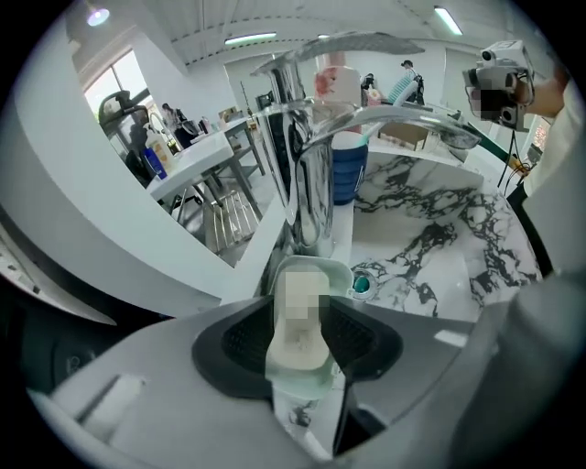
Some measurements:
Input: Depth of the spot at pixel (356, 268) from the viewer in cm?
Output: 27.2 centimetres.
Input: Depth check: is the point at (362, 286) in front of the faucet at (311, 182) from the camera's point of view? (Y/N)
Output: N.
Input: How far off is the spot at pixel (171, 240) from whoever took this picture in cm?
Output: 31.0 centimetres.
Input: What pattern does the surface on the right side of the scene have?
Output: White with dark marble-like veining
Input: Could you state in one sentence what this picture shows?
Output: The picture shows a wide-angle view of a gripper holding a pale dish near chrome fixtures and a marble-patterned surface in a bright indoor room.
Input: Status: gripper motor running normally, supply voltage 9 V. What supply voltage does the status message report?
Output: The reported supply voltage is 9 V.
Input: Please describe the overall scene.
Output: A gripper in the foreground holds a pale dish containing a light-coloured item, with shiny chrome fixtures and a white, marble-patterned surface beyond it. In the background is a bright room with white walls, ceiling lights, a window and a table with various items on it. At the upper right, a hand is near a white device.
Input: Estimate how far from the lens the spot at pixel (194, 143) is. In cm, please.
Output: 125.4 centimetres.
